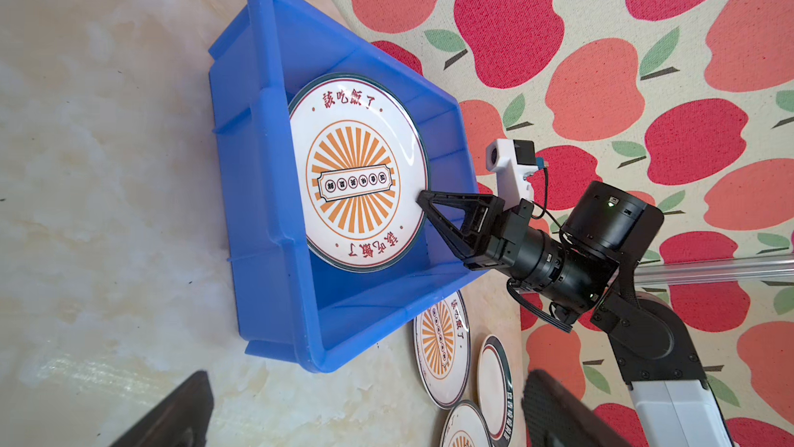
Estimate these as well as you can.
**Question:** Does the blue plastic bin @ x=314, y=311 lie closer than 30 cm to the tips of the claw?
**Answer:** Yep

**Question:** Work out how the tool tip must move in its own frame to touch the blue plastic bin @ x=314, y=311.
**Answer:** Left by 3.1 cm, down by 5.3 cm, forward by 8.3 cm

